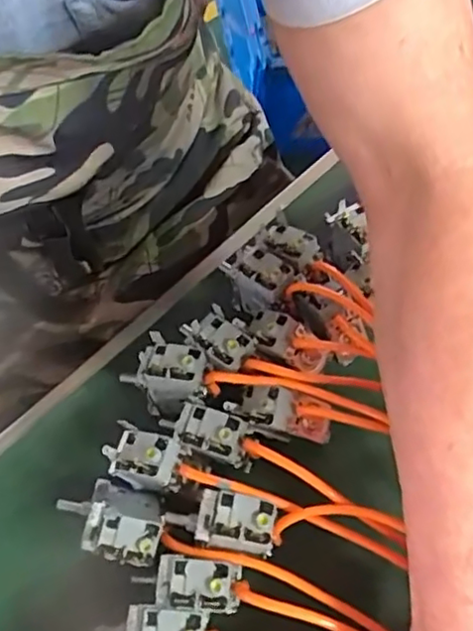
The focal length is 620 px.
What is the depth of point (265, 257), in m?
0.373
